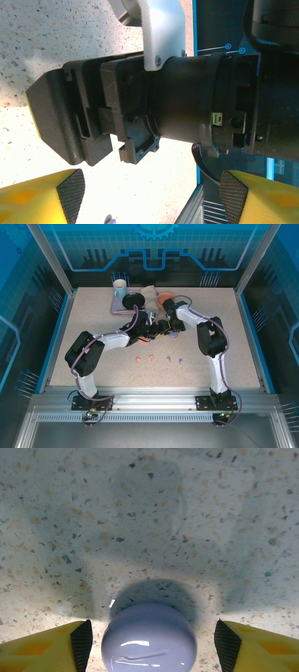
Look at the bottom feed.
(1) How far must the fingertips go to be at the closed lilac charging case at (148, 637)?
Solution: 12 mm
